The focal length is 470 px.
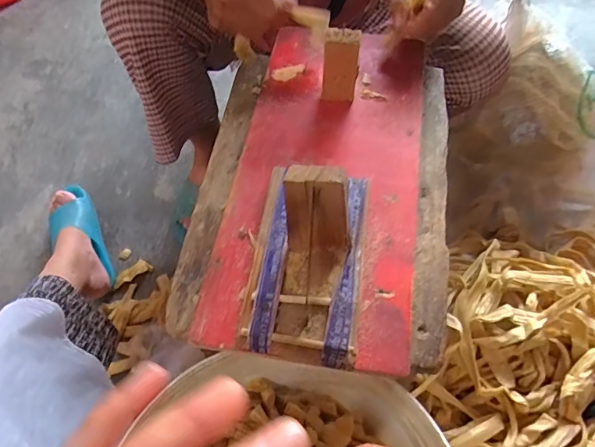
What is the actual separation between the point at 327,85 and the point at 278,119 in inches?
2.33

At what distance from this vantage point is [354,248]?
1.232ft

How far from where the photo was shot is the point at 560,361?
697 millimetres

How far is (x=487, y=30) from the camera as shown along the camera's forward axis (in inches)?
25.80

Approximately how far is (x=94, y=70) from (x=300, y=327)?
1089 mm

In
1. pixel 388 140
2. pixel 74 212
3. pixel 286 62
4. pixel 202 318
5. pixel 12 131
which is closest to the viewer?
pixel 202 318

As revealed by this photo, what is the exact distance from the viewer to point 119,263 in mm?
900

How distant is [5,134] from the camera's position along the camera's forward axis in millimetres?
1062

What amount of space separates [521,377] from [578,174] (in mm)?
424

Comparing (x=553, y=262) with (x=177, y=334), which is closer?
(x=177, y=334)

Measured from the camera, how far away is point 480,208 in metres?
0.89

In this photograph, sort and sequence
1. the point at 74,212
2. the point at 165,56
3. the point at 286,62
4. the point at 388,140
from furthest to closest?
the point at 74,212, the point at 165,56, the point at 286,62, the point at 388,140

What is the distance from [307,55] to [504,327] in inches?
18.81

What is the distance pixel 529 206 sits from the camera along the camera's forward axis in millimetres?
894

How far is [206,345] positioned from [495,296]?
0.51 meters

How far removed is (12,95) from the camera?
1128mm

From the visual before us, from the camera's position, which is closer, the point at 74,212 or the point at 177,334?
the point at 177,334

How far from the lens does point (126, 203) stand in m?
0.97

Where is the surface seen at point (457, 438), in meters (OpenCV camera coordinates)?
(0.219, 0.294, 0.647)

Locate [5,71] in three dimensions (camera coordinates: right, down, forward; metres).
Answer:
(-0.722, -0.375, 1.164)

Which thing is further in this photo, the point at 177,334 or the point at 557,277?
the point at 557,277

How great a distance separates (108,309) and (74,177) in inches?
12.80

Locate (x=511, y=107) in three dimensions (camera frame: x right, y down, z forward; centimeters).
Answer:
(36.1, -19.5, 79.3)
